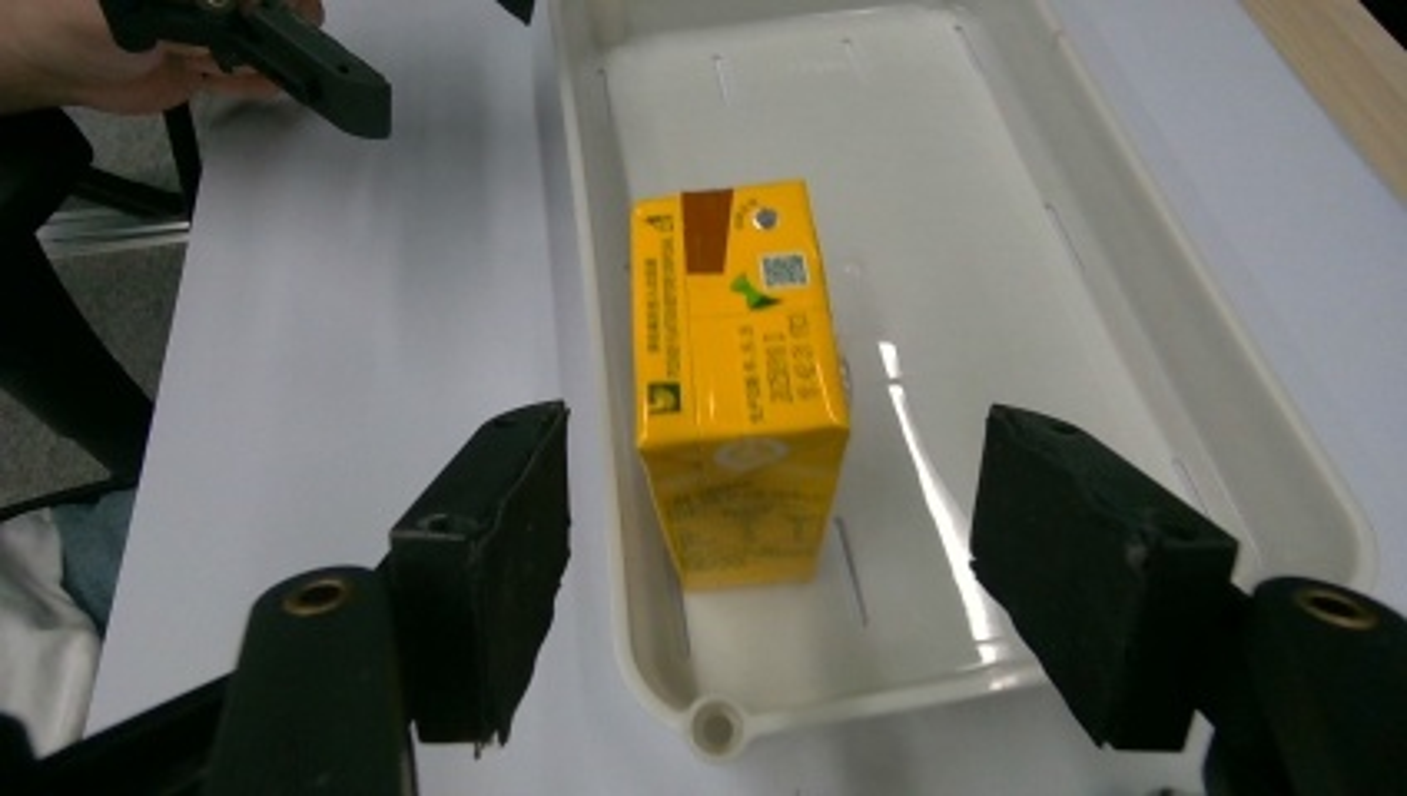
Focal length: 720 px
How wide should I open the fingers to get around the box? Give it in cm.
Approximately 4.0 centimeters

The box is how far from the camera? Give it in cm.
Approximately 14.0 centimeters

